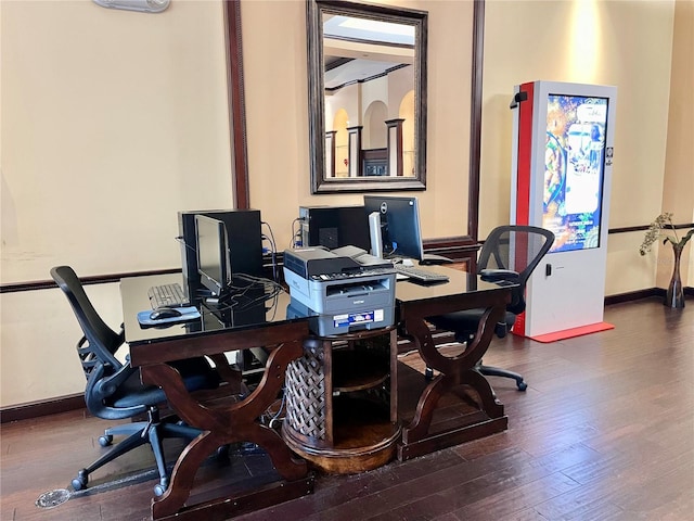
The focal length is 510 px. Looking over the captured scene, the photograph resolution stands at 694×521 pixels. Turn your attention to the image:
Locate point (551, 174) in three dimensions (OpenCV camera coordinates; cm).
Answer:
(166, -70, 417)

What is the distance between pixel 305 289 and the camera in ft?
7.25

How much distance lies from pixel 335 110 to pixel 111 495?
8.66 feet

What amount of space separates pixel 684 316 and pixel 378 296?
4079mm

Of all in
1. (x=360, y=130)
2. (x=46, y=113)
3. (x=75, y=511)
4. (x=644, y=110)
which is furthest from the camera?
(x=644, y=110)

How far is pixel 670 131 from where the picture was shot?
5.35 meters

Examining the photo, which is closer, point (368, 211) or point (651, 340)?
point (368, 211)

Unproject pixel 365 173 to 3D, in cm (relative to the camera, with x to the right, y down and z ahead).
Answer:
(14, -64, 375)

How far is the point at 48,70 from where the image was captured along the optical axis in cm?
283

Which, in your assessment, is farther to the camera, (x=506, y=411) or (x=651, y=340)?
(x=651, y=340)

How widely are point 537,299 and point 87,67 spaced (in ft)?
11.9

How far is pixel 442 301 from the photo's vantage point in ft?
7.98

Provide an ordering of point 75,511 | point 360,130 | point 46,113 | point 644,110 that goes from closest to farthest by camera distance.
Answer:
point 75,511
point 46,113
point 360,130
point 644,110

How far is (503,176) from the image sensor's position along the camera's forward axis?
441cm

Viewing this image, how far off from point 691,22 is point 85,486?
629cm

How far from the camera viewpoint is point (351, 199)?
148 inches

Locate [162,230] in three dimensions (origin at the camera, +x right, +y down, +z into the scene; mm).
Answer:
(-1153, -186, 3197)

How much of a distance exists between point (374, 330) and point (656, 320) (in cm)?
372

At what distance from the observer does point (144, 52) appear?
3029 millimetres

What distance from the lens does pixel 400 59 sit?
3.75 metres

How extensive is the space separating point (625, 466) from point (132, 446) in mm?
2303

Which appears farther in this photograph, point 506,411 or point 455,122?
point 455,122

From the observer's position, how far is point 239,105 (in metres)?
3.26
